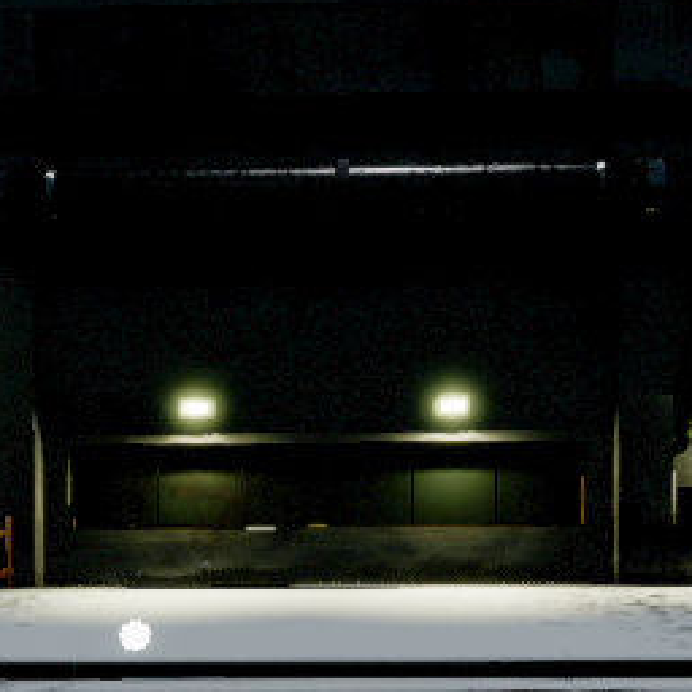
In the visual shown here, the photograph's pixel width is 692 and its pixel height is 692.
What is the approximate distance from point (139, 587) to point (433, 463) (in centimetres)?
557

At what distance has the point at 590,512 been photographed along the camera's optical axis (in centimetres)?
1459

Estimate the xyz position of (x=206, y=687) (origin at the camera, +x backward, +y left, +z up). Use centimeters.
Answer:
(-802, 135, -335)

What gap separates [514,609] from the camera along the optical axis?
11.2m

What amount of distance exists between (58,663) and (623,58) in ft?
43.0

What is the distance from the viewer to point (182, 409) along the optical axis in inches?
603

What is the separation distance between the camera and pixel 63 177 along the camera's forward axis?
1479cm

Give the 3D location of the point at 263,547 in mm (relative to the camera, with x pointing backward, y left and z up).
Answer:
(-14869, 1445, -3618)

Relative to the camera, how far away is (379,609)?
37.5 ft

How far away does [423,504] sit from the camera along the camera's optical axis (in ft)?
49.0

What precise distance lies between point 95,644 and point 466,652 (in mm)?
4145

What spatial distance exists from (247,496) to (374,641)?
6293 millimetres

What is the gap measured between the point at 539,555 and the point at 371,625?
5.29m

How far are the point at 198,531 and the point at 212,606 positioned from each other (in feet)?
10.5

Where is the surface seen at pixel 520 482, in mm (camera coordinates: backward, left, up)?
(-14870, -3064, -2479)

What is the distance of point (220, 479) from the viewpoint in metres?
15.2

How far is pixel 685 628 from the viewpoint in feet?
31.9

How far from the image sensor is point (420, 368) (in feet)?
49.7
